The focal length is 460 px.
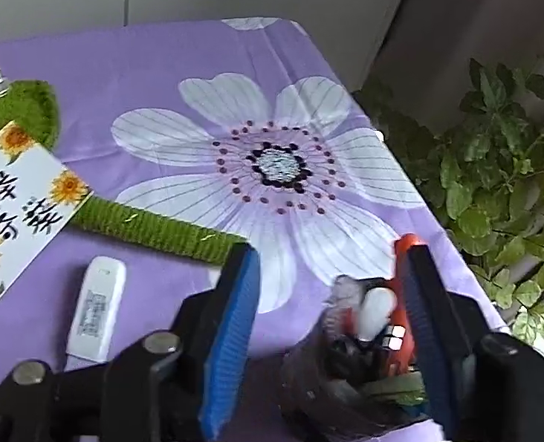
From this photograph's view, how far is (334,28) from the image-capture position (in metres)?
0.826

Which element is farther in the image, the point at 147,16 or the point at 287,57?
the point at 147,16

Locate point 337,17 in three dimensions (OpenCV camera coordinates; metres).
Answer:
(0.119, -0.386, 0.801)

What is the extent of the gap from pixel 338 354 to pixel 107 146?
0.251m

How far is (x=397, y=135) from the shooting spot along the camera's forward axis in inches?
27.54

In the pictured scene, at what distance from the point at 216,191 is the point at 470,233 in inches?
13.36

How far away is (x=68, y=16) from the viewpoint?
0.582 metres

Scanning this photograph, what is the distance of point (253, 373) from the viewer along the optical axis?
0.885 ft

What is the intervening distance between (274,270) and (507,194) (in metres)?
0.458

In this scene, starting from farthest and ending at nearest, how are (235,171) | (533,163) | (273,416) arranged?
1. (533,163)
2. (235,171)
3. (273,416)

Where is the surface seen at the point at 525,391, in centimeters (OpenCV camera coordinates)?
(4.1, 3.1, 6.5)

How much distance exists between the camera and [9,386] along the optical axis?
0.244 feet

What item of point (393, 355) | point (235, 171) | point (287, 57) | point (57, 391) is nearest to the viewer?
point (57, 391)

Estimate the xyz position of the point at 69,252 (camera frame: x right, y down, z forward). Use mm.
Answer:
(-137, 25, 287)

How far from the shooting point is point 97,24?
0.616m

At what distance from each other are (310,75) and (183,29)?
0.475ft

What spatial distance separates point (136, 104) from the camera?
0.373 metres

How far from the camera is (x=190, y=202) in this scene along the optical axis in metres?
0.330

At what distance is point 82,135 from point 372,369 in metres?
0.284

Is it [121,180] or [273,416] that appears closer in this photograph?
[273,416]

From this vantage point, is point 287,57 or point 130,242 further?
point 287,57

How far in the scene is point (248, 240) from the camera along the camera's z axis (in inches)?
12.72

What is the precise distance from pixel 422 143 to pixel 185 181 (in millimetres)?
454
